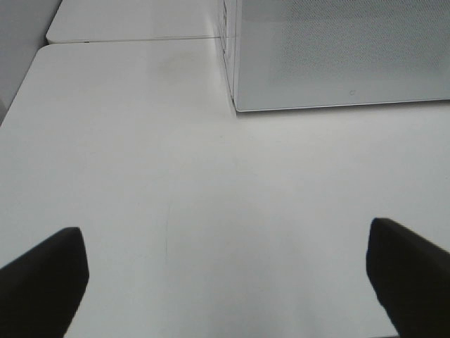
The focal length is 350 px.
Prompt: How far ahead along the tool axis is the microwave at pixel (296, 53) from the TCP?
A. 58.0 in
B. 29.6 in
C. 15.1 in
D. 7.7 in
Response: C. 15.1 in

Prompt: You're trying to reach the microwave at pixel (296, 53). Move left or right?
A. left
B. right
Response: B. right

